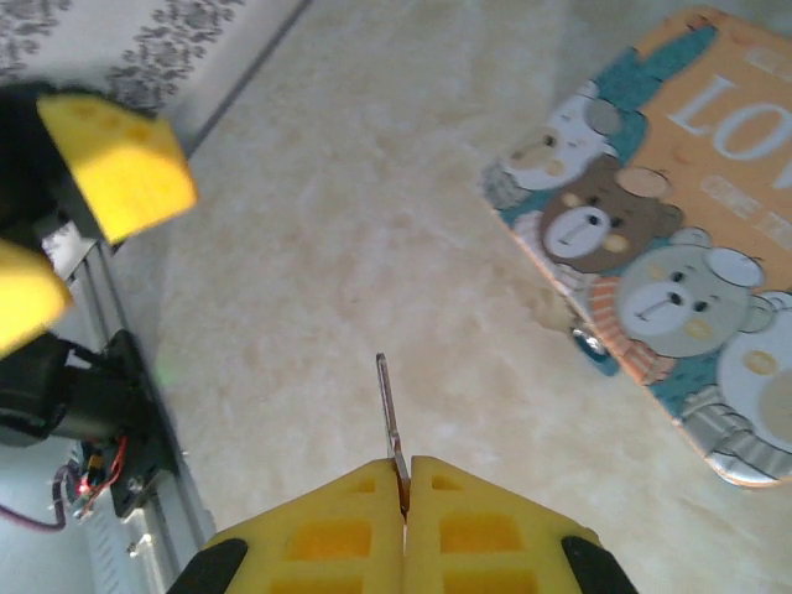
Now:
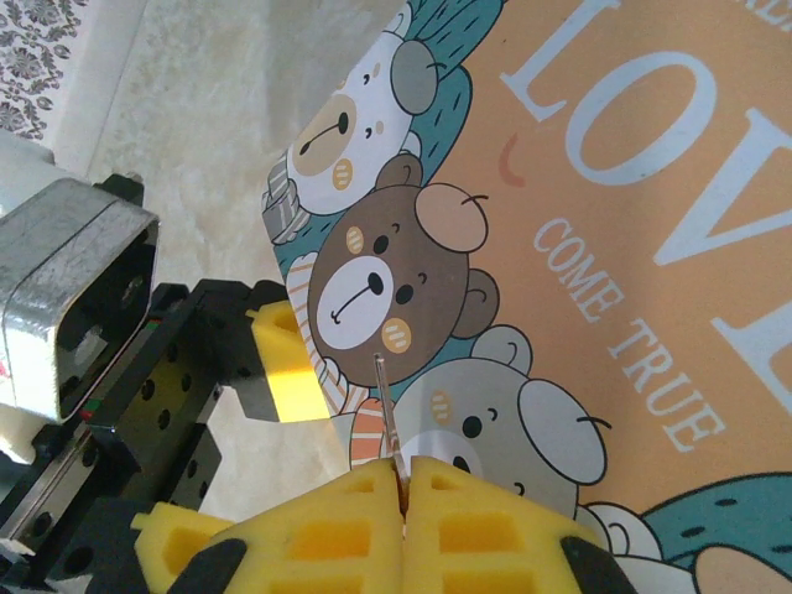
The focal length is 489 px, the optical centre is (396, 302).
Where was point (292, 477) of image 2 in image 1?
[448, 332]
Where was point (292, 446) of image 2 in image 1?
[453, 311]
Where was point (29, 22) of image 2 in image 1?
out of view
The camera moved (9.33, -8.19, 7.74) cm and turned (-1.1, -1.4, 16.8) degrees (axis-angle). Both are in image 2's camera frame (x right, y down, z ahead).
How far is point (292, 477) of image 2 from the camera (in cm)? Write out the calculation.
Same point in image 1: (448, 332)
Lens distortion: small
Without the rotation = (448, 332) rotated by (1.1, 1.4, -16.8) degrees = (465, 305)
Shift in x = 465 - 292 = 173 px
Pixels from centre = 465 - 396 = 69 px
Depth = (focal length · move right - pixels from centre · move ahead) / shift = (489 · 9.33 - 69 · 7.74) / 173 = (4562.37 - 534.06) / 173 = 4028.31 / 173 = 23.3 cm
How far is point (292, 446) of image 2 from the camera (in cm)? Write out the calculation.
Same point in image 1: (453, 311)
Lens distortion: small
Without the rotation = (453, 311) rotated by (1.1, 1.4, -16.8) degrees = (464, 283)
Shift in x = 464 - 292 = 172 px
Pixels from centre = 464 - 396 = 68 px
Depth = (focal length · move right - pixels from centre · move ahead) / shift = (489 · 9.33 - 68 · 7.74) / 172 = (4562.37 - 526.32) / 172 = 4036.05 / 172 = 23.5 cm
